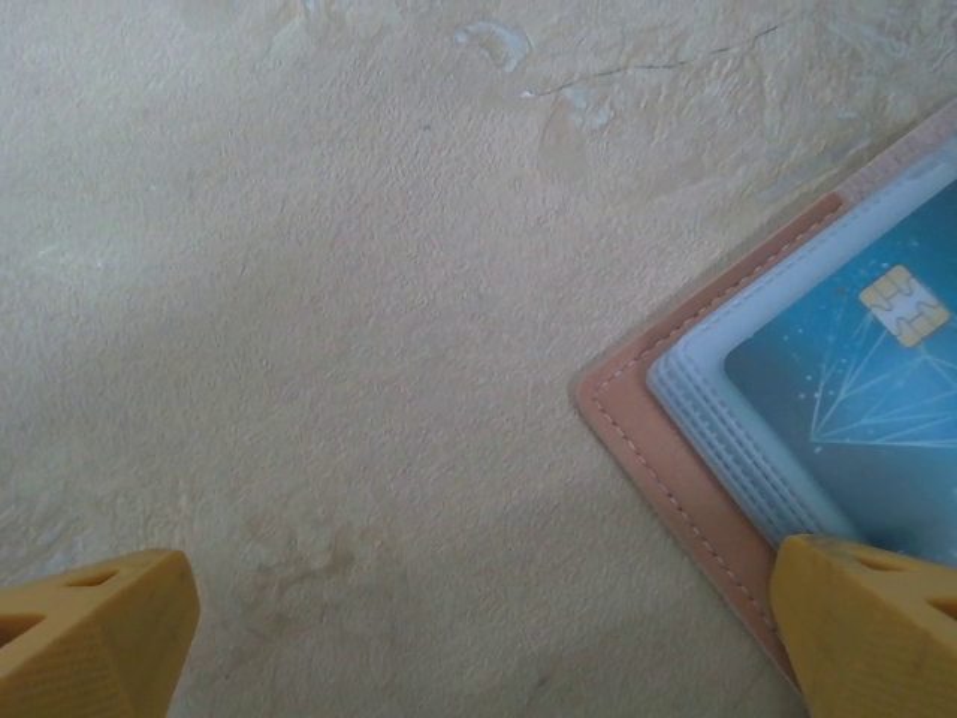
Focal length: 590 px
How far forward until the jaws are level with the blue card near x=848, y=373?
about 1.0 cm
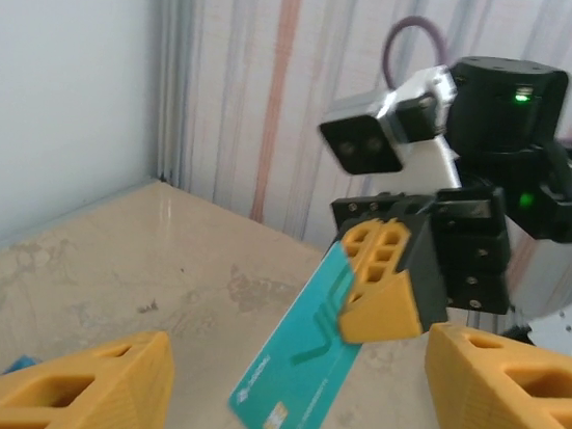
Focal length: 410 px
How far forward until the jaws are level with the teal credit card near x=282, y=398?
about 3.8 cm
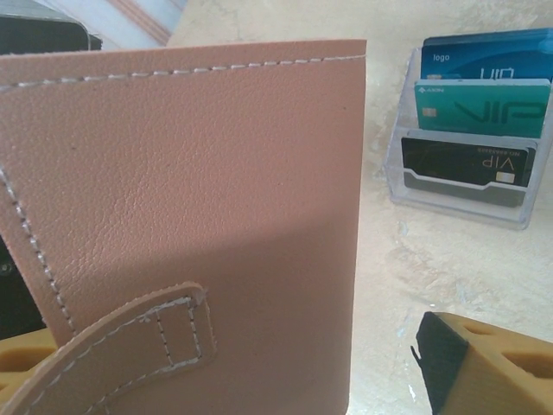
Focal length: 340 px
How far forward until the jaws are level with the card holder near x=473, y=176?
about 17.3 cm
